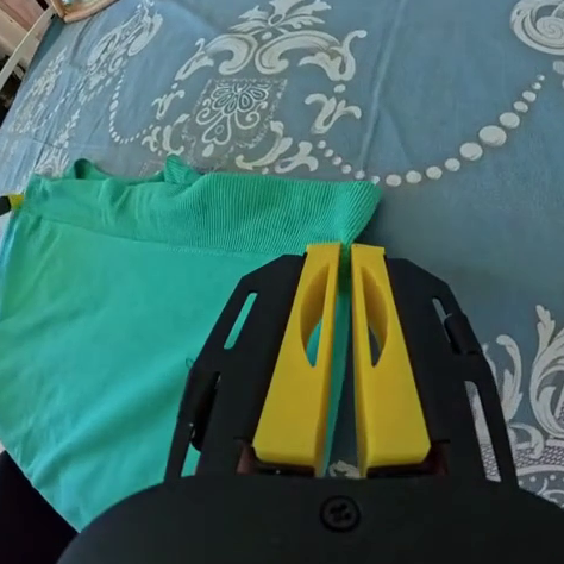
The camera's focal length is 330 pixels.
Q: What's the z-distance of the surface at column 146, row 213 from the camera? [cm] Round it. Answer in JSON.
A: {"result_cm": 28}
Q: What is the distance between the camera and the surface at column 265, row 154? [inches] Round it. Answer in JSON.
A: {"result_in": 10}
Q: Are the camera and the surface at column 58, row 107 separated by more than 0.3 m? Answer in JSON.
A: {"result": true}
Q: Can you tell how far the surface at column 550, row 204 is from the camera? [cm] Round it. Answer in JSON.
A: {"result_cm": 15}
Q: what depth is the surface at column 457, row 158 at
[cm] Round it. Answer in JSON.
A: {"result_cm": 19}
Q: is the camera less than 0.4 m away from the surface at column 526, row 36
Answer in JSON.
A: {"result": true}
